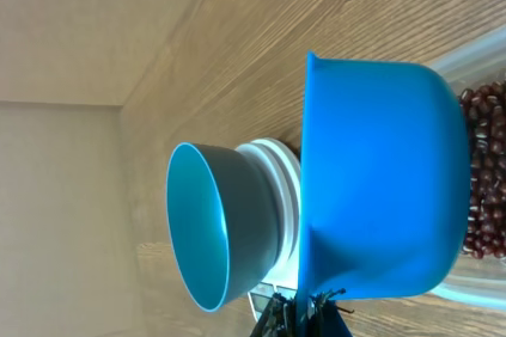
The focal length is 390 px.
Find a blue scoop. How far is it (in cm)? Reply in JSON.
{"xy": [384, 141], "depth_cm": 9.6}
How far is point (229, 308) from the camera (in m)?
0.587
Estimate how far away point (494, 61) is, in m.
0.170
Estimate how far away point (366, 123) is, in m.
0.097
